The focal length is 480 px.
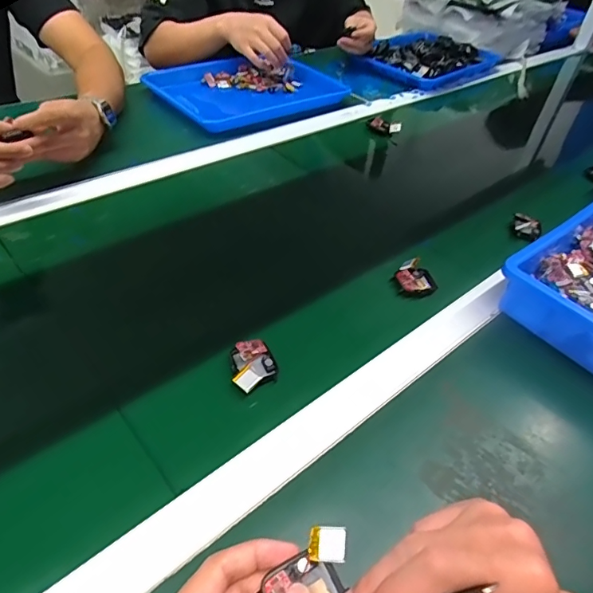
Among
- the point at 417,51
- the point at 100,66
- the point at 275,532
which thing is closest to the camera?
the point at 275,532

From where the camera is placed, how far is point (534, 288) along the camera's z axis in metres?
0.469

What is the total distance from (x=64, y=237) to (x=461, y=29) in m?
1.065

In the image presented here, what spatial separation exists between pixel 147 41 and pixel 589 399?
1045 millimetres

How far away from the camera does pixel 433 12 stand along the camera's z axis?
1189mm

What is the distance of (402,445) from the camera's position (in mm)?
391

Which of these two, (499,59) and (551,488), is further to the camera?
(499,59)

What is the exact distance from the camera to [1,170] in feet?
1.773

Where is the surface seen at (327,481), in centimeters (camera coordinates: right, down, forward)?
(2.3, 14.0, 36.2)

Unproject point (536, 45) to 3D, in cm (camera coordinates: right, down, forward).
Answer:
(65.4, -68.2, 129.3)

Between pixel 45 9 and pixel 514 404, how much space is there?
946 mm

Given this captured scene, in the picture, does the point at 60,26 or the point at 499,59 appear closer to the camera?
the point at 60,26

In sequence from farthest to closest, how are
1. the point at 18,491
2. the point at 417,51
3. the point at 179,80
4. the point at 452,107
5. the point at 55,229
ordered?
the point at 452,107
the point at 417,51
the point at 179,80
the point at 55,229
the point at 18,491

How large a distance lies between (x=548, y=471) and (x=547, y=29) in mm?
1378

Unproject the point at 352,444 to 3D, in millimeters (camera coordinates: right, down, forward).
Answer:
(45, 118, 380)

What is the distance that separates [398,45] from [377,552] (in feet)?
3.548

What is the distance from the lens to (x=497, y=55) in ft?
3.851

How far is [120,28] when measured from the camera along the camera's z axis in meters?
2.047

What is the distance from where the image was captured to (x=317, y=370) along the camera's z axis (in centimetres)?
45.5

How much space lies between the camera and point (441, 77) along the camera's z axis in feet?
3.211

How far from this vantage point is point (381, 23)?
2099mm

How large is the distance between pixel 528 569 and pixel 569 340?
30.9 cm

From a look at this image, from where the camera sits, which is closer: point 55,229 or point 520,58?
point 55,229
